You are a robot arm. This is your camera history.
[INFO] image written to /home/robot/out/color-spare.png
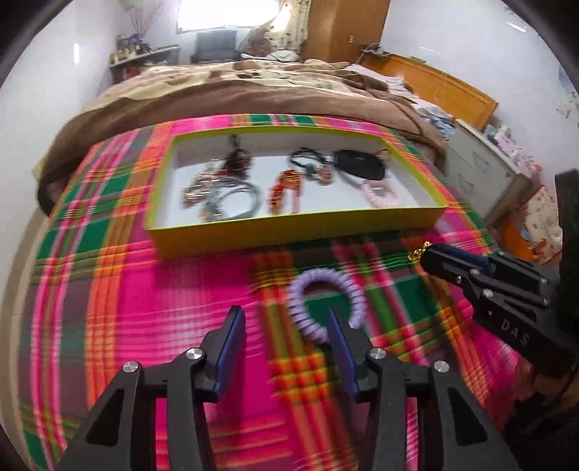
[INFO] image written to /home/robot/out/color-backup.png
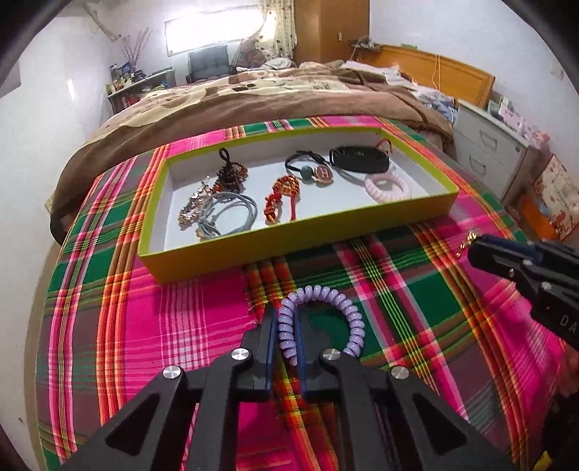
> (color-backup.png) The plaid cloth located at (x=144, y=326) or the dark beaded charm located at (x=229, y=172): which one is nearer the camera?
The plaid cloth.
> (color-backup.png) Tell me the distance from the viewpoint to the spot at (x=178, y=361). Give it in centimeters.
11.2 centimeters.
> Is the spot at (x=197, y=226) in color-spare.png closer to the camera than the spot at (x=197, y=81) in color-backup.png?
Yes.
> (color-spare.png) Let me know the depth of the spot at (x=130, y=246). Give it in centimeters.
14.9 centimeters.
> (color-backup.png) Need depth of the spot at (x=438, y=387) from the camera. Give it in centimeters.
9.5 centimeters.
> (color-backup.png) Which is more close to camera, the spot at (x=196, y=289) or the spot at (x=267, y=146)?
The spot at (x=196, y=289).
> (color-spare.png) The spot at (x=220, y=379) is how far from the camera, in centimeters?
6.8 centimeters.
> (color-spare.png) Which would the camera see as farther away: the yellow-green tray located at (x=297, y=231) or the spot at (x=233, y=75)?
The spot at (x=233, y=75).
